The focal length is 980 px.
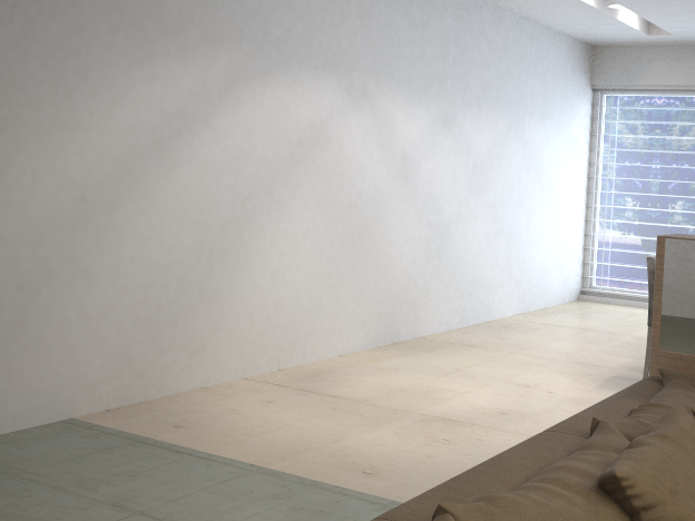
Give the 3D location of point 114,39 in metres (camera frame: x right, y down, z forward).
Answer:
(-1.03, -0.98, 4.34)

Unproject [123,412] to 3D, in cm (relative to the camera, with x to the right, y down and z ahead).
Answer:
(-99, 67, 455)

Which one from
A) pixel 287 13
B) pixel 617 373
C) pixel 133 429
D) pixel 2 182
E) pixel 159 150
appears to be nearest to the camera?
pixel 2 182

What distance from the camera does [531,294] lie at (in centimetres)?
861

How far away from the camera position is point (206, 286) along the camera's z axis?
5043 mm

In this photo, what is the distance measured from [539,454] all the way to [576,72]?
7.70 m

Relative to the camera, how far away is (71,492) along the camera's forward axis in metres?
3.48

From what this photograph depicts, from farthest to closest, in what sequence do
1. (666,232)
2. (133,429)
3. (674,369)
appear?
(666,232)
(133,429)
(674,369)

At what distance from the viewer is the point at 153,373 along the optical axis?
15.7 feet

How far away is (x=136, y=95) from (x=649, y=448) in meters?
3.31

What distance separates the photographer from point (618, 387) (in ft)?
18.3

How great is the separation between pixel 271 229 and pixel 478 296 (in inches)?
108

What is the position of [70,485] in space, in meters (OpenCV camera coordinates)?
(-0.94, 0.76, 3.54)

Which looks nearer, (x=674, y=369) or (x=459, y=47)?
(x=674, y=369)

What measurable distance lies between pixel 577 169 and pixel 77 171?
607 centimetres

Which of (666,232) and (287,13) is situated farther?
(666,232)

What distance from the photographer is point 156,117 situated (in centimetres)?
462

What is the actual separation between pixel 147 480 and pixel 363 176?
2.95 metres

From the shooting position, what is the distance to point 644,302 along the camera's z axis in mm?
9315

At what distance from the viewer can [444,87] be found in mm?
6931

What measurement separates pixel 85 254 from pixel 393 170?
2598 millimetres

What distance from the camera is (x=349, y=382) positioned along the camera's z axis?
540 cm
